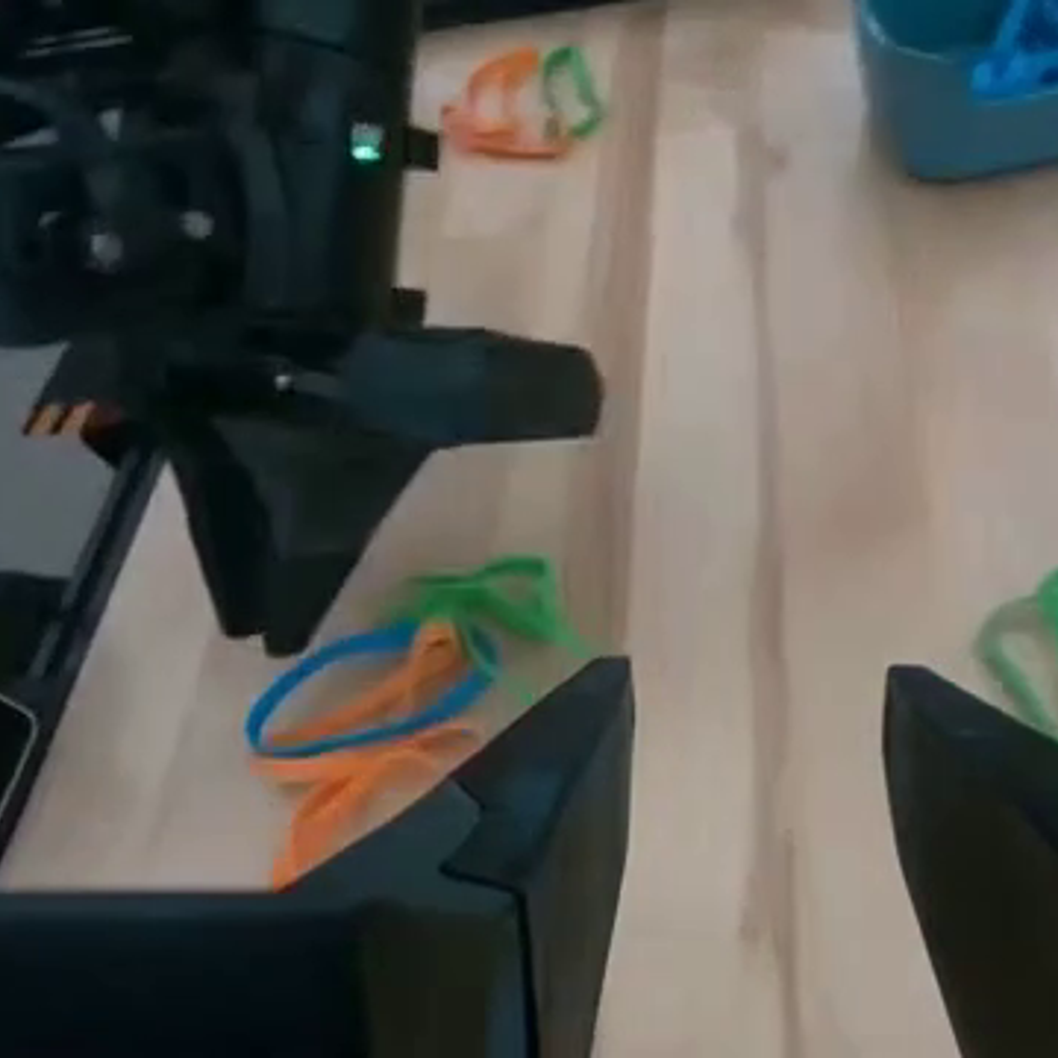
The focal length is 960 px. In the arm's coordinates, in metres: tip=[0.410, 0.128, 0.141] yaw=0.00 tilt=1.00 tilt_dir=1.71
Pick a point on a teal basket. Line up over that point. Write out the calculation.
Teal basket: pixel (962, 136)
Where the gripper would land: (851, 967)
Error right in the picture ≈ 0.073 m
Error up in the picture ≈ 0.278 m
Picture right, in the arm's axes = (cos(yaw), sin(yaw)) = (cos(0.00), sin(0.00)) = (1.000, 0.000)
Picture up, in the arm's axes = (-sin(yaw), cos(yaw)) = (0.000, 1.000)
Move = error right · picture right + error up · picture up = 0.073 · (1.000, 0.000) + 0.278 · (0.000, 1.000) = (0.073, 0.278) m
Goal = tip + move = (0.410, 0.128) + (0.073, 0.278) = (0.483, 0.406) m
Distance to move = √(0.073² + 0.278²) = 0.287 m
Lined up before moving (within 0.02 m)? 0.287 ≥ 0.02, so no
